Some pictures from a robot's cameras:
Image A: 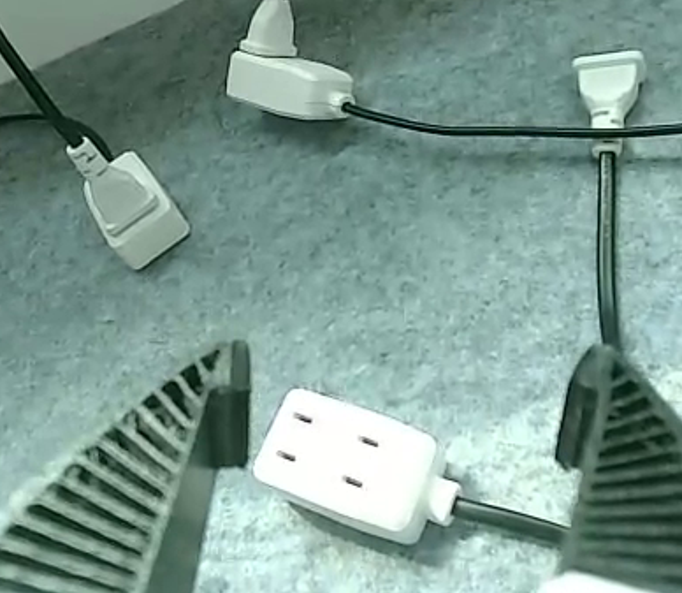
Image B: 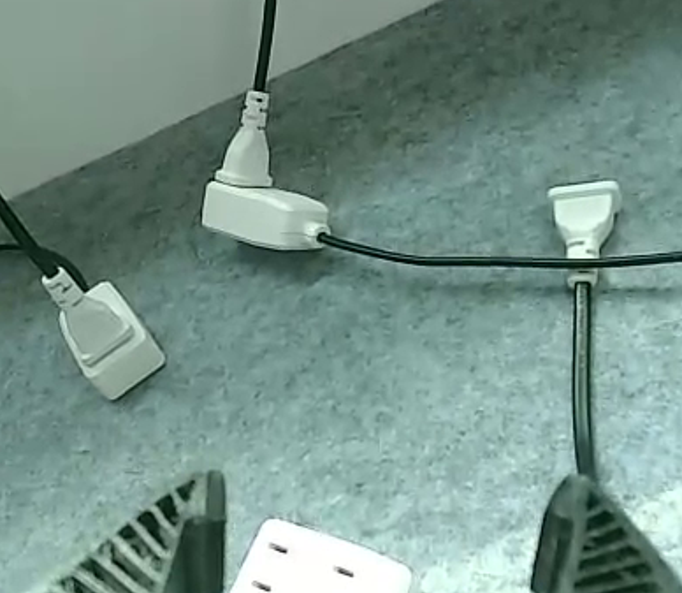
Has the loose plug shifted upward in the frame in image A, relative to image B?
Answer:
yes
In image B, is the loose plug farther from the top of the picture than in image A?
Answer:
yes
